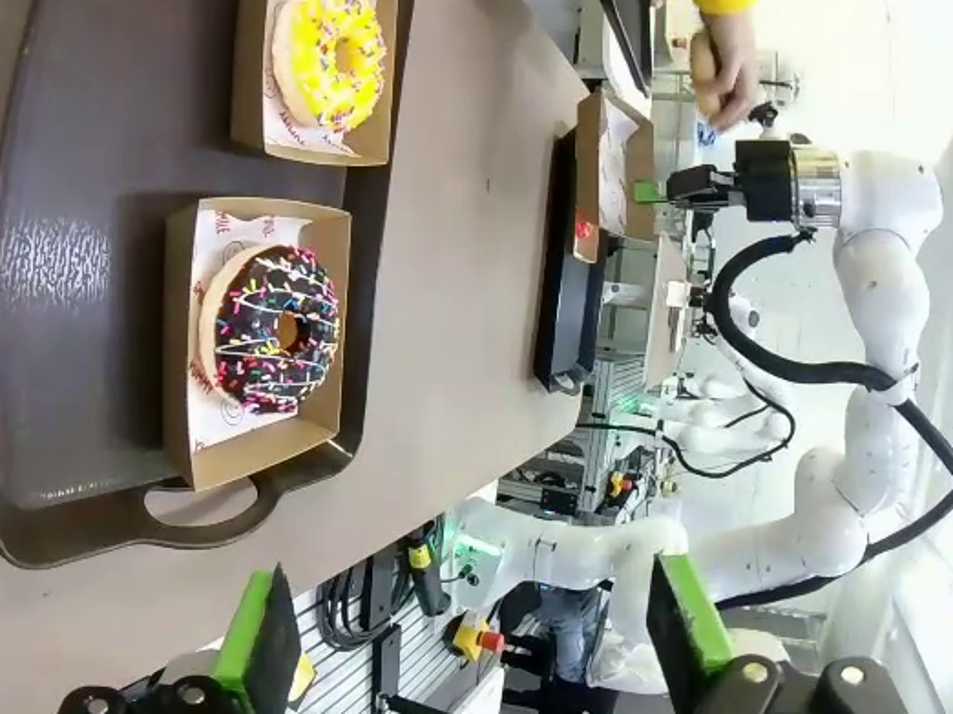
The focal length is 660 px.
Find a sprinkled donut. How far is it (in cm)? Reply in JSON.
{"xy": [267, 331], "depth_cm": 33.6}
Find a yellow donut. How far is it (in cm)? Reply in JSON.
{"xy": [329, 48], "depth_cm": 34.3}
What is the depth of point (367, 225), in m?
0.449
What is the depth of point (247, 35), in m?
0.305
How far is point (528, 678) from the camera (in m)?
3.282
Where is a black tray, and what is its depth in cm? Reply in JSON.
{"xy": [117, 121], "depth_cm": 26.7}
